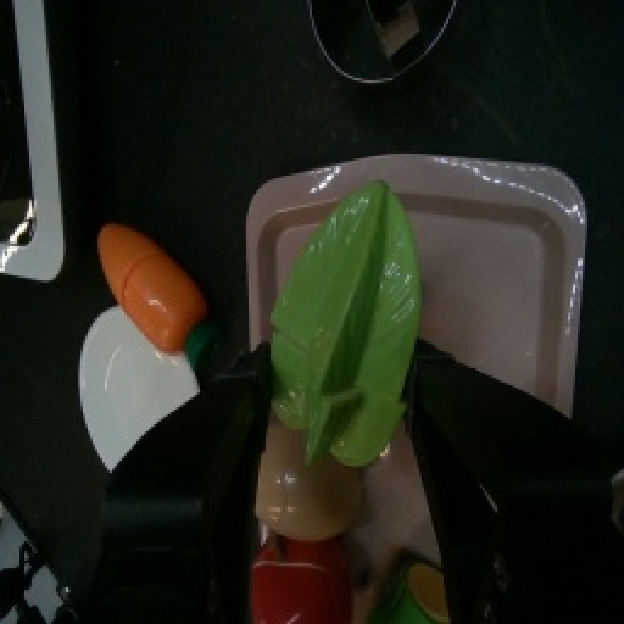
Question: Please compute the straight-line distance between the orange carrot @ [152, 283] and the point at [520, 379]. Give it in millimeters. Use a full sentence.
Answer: The estimated distance from the point at [520, 379] to the orange carrot @ [152, 283] is 184 mm.

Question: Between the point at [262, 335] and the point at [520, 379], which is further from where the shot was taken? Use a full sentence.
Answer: In terms of distance to the camera, between the point at [520, 379] and the point at [262, 335] the larger belongs to the point at [262, 335].

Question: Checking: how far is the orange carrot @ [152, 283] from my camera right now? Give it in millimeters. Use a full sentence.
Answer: The camera's distance to the orange carrot @ [152, 283] comes out to 206 mm.

